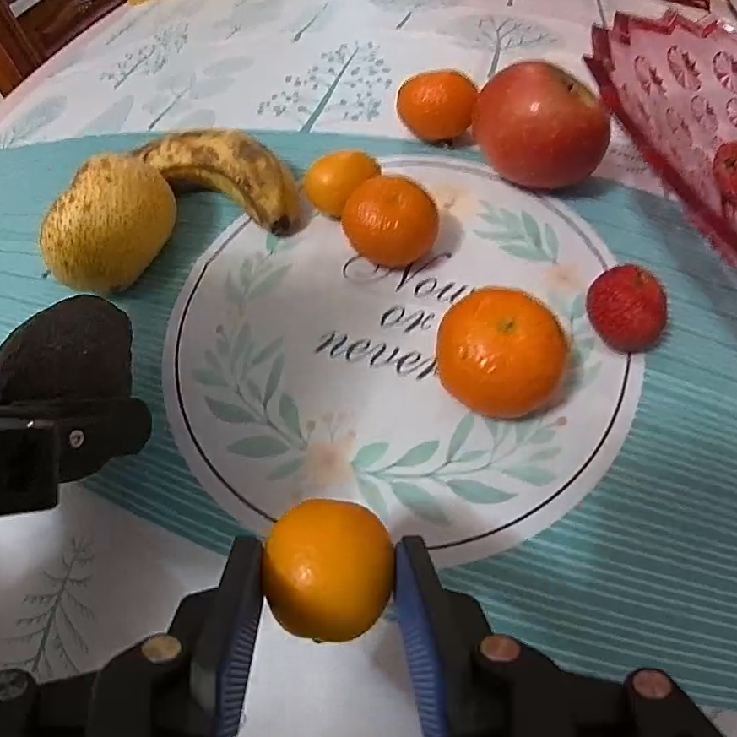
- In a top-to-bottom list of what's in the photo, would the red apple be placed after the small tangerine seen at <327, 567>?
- No
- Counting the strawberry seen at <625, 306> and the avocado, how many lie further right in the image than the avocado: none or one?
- One
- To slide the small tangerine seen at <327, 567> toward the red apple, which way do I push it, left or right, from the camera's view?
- Right
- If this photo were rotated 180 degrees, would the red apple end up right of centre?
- No
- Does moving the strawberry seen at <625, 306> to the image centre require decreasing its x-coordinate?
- Yes
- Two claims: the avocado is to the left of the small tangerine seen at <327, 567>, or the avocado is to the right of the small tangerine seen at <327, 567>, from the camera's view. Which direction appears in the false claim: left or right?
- Right
